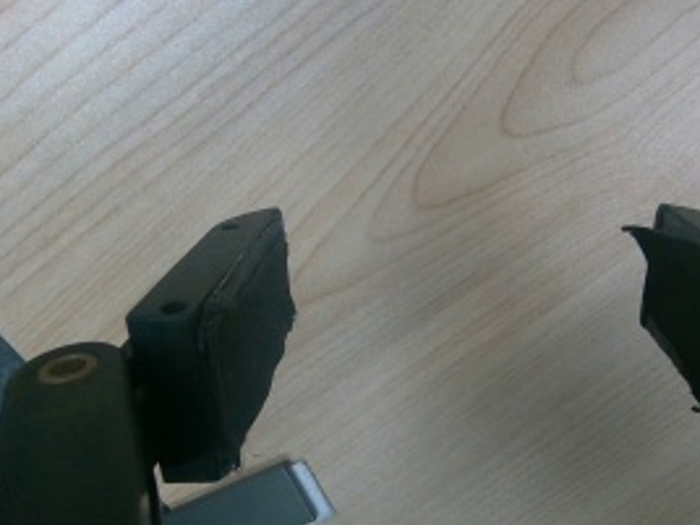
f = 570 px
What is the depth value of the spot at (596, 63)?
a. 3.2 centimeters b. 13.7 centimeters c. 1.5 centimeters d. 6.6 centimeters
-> b.
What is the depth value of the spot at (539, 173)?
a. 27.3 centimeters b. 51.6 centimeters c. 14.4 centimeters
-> c.
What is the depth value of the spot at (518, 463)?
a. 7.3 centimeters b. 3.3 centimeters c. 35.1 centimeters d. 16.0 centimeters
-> d.
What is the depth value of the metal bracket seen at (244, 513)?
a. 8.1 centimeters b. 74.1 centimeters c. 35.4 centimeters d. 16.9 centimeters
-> d.
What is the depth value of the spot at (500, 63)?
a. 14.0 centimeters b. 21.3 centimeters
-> a.
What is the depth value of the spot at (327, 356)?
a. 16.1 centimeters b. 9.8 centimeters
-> a.
